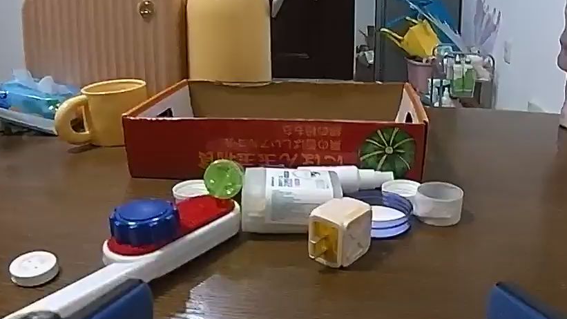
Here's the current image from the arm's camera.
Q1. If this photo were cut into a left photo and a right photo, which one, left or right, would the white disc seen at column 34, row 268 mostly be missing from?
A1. right

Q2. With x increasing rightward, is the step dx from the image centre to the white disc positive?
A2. no

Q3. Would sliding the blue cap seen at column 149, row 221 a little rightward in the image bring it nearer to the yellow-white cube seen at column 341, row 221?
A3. yes

